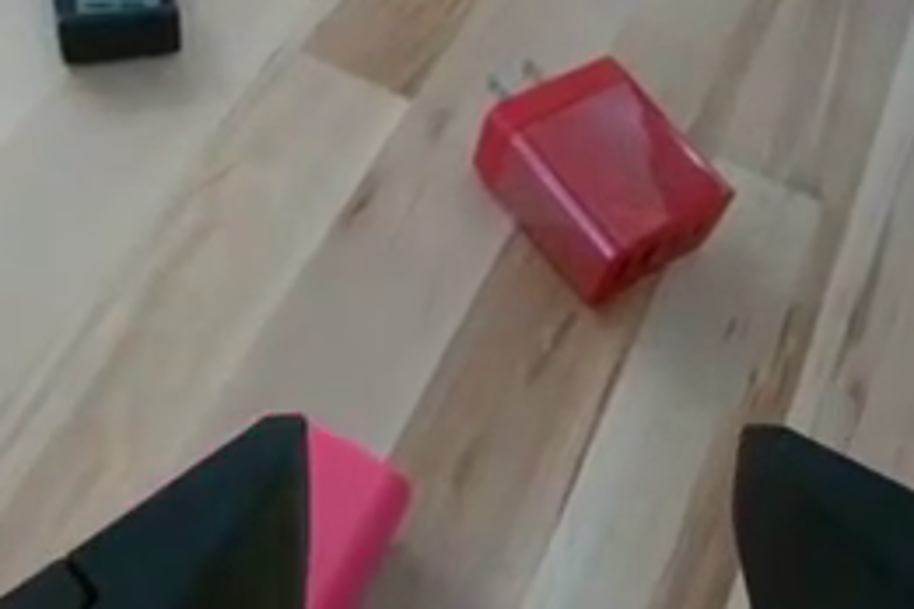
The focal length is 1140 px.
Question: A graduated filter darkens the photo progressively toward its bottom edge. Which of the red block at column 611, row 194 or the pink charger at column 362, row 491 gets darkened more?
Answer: the pink charger

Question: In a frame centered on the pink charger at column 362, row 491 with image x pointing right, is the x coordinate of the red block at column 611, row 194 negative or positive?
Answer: positive

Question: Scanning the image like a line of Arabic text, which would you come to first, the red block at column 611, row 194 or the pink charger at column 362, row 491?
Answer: the red block

